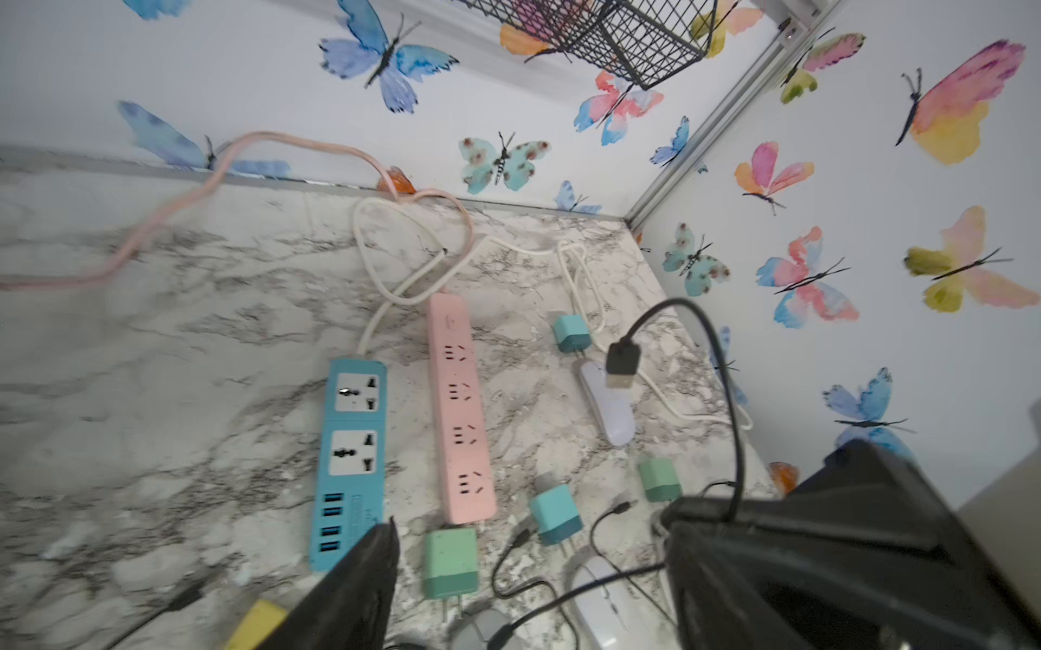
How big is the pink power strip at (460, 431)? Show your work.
True size ≈ 22.7 cm
Opposite edges: (442, 293), (472, 522)
Apparent size = √((472 − 442)² + (522 − 293)²) = 231 px
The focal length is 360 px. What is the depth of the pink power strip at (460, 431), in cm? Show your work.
Depth = focal length × true size ÷ apparent size = 360 × 22.7 ÷ 231 = 35.4 cm
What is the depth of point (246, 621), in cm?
22.9
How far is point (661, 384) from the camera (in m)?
0.580
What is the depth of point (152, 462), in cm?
26.2
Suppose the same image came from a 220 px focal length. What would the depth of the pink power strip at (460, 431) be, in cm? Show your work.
Depth = focal length × true size ÷ apparent size = 220 × 22.7 ÷ 231 = 21.6 cm
